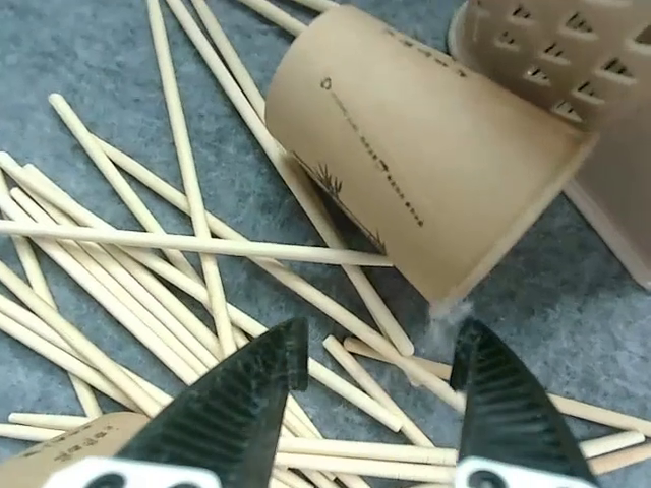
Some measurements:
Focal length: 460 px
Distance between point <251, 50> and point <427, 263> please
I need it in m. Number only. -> 0.128
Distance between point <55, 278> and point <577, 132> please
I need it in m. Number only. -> 0.202
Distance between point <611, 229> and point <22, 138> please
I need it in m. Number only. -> 0.247
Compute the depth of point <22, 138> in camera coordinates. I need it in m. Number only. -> 0.200
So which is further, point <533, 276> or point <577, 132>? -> point <533, 276>
